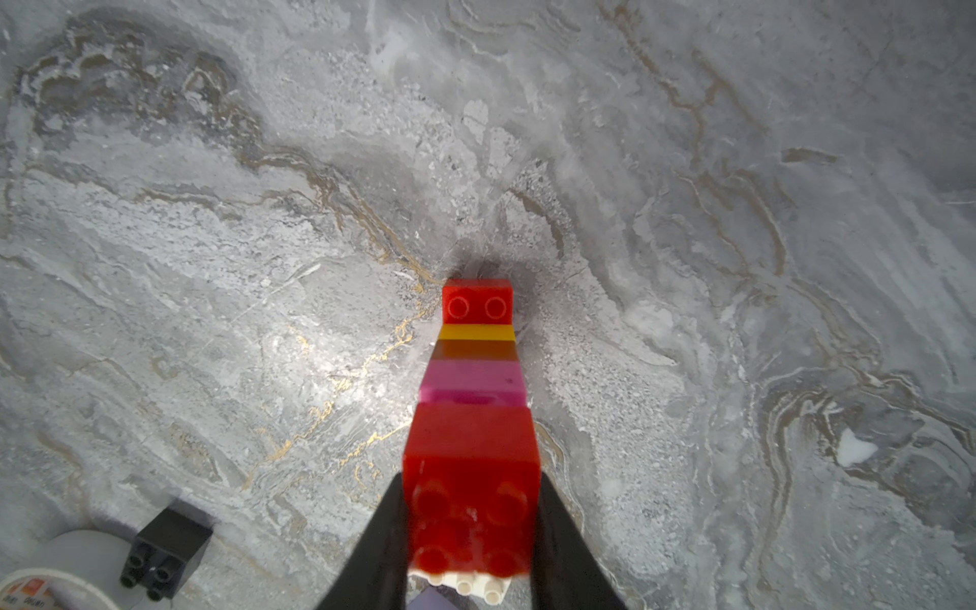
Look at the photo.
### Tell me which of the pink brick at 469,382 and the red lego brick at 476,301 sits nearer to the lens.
The pink brick is nearer the lens.

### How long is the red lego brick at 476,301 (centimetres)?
2.9 centimetres.

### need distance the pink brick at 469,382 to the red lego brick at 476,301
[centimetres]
Roughly 4.5 centimetres in a straight line.

